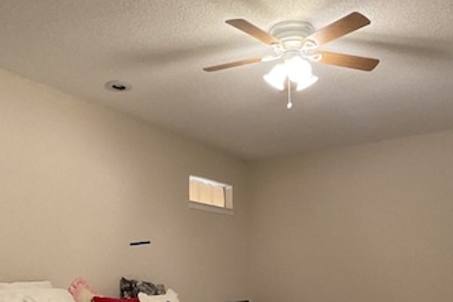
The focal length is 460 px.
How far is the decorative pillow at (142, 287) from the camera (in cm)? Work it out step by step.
Edge pixels: (119, 286), (166, 290)
Real size ≈ 39.2 cm
Apparent size = √((166 - 119)² + (290 - 286)²) = 47 px
Distance = focal length · real size / apparent size = 460 · 39.2 / 47 = 383.7 cm
